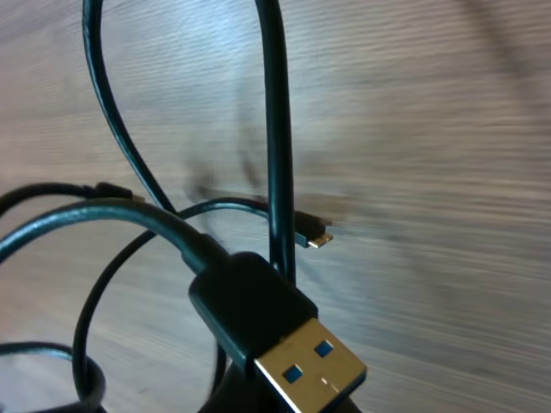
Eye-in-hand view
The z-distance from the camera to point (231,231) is 22 cm.
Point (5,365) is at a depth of 52 cm.
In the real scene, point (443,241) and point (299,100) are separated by 9 cm, point to point.
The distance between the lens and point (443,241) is 16 cm.
